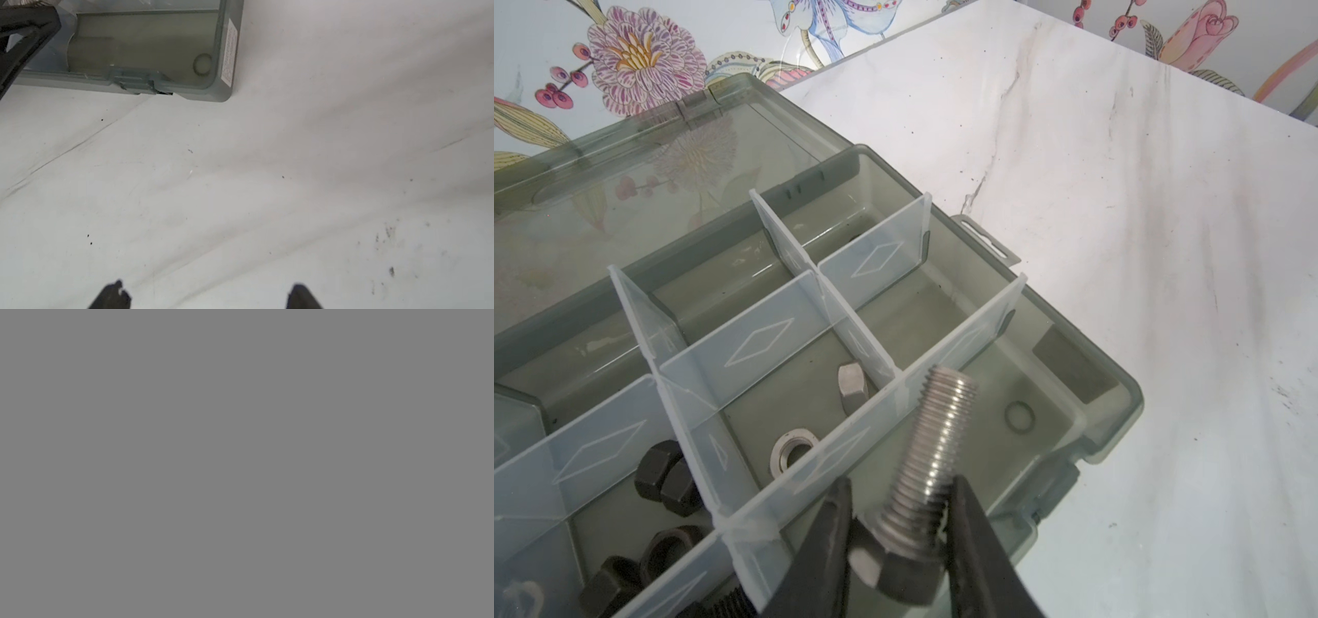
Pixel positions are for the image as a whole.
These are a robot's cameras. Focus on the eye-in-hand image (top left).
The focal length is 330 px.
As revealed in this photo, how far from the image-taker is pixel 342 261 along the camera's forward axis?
202 mm

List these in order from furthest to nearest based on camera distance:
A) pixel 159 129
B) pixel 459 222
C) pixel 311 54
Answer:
pixel 159 129, pixel 311 54, pixel 459 222

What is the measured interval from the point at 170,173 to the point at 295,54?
111mm

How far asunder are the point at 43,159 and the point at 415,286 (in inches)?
10.36

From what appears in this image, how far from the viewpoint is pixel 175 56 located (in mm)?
232

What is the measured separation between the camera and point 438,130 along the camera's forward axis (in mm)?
195

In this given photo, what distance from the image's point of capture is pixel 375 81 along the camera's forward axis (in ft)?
0.667

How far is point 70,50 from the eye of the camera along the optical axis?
0.253 meters

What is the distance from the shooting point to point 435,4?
0.653ft

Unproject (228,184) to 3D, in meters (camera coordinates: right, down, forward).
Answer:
(-0.014, 0.017, 0.219)

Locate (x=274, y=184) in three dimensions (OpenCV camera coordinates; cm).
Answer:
(1.5, 1.5, 21.2)

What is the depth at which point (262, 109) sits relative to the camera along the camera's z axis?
21.7cm

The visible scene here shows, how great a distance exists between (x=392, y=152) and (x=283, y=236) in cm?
7.5

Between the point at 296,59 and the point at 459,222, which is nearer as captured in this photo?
the point at 459,222

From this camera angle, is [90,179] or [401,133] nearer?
[401,133]

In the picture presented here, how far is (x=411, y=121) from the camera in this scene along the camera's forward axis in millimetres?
198

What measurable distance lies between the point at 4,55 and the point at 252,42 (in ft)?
0.490
